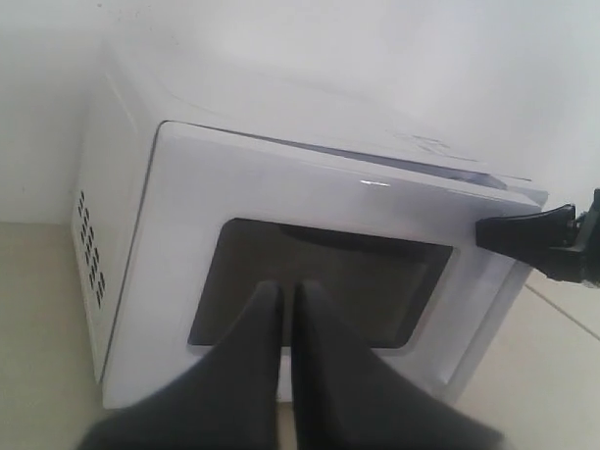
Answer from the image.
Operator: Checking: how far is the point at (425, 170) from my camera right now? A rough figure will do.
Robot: The point at (425, 170) sits about 44 cm away.
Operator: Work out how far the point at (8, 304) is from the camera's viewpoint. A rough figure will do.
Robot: 48 cm.
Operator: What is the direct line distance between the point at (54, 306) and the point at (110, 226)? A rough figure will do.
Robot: Just about 14 cm.
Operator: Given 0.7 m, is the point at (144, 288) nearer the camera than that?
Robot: yep
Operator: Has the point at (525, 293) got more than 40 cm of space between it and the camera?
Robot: yep
